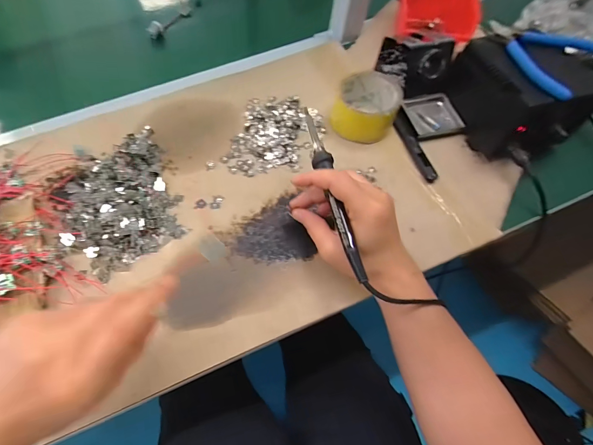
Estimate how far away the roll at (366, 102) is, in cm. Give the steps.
Endpoints: (379, 72), (352, 142)
Actual size ≈ 10.3 cm
Size in pixels = √((379 - 352)² + (142 - 72)²) = 75 px
Focal length ≈ 310 px
Distance = focal length × actual size / size in pixels = 310 × 10.3 / 75 = 42.6 cm
